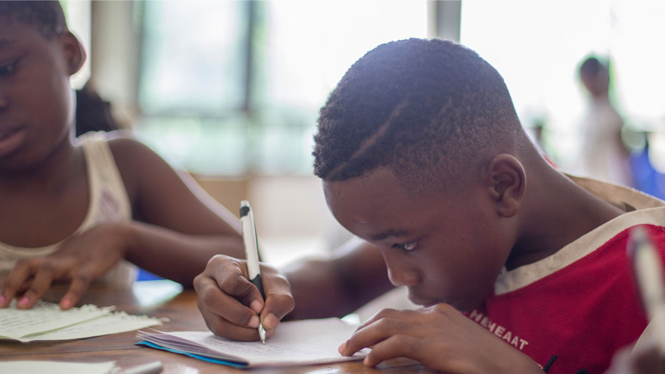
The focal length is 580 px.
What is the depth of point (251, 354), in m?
0.69
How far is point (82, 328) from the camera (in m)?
0.78
